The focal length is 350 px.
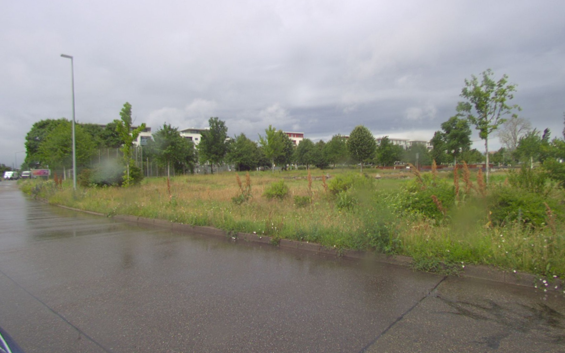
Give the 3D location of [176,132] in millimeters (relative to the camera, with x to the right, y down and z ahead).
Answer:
(-9340, -3801, 30130)

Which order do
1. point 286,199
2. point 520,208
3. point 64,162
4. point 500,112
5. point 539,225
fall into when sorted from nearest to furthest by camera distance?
point 539,225 < point 520,208 < point 286,199 < point 500,112 < point 64,162

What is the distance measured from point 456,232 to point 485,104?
12927 millimetres

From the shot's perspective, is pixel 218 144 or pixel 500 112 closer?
pixel 500 112

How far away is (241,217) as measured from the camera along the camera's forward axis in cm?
936

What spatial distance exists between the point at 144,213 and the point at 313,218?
6.35 m

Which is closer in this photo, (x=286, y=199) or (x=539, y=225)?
(x=539, y=225)

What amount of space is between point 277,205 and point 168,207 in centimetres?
402

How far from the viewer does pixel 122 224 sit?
38.5ft

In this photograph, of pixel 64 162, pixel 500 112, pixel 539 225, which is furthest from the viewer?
pixel 64 162

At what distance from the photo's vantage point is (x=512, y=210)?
6.74 metres

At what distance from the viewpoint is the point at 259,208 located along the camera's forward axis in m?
9.80

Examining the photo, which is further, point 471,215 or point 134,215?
point 134,215

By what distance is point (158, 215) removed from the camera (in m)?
10.6

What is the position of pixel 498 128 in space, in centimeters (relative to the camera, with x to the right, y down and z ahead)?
(1049, -229, 1699)

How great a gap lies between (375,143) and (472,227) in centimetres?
4948

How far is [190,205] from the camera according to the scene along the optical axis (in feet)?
37.8

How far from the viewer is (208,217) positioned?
366 inches

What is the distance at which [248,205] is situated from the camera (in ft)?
34.3

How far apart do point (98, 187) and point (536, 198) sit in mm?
23445

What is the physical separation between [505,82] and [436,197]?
12040 millimetres

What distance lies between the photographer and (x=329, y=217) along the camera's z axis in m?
7.22

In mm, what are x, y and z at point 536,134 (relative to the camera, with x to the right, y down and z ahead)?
(40378, -6560, 55672)
